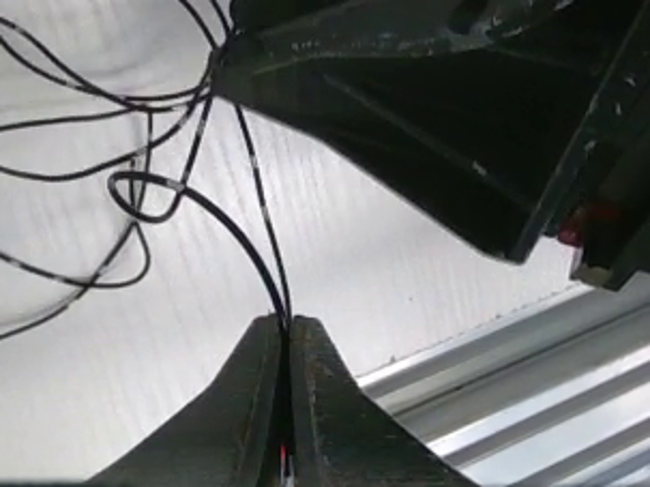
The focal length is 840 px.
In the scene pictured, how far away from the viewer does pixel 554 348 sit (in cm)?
33.5

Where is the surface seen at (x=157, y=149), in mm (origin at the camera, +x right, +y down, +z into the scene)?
(-51, -27, 243)

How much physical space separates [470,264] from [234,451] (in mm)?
229

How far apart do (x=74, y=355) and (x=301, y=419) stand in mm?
180

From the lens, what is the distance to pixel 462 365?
31.9 cm

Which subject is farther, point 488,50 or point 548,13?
point 488,50

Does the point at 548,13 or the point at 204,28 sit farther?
the point at 204,28

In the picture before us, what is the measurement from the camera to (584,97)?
0.136 m

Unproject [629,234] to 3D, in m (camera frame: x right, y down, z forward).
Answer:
(0.052, -0.001, 0.146)

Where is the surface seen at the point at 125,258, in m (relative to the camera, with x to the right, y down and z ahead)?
(-0.062, 0.005, 0.251)

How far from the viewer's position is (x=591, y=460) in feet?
1.195

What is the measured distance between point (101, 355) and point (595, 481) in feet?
0.747

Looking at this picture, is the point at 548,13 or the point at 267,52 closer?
the point at 548,13

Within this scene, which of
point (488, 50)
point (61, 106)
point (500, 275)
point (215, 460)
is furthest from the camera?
point (500, 275)

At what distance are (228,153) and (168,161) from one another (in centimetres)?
1.9

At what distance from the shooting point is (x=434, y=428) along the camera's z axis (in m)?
0.324

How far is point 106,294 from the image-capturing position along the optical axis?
0.828 ft

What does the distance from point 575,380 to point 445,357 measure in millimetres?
66

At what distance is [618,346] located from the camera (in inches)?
13.71

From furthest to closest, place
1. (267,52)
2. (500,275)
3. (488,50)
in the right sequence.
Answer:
(500,275) > (267,52) > (488,50)

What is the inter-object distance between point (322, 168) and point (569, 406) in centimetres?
15.8

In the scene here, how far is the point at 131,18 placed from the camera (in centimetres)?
22.7

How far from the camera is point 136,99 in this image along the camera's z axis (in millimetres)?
235
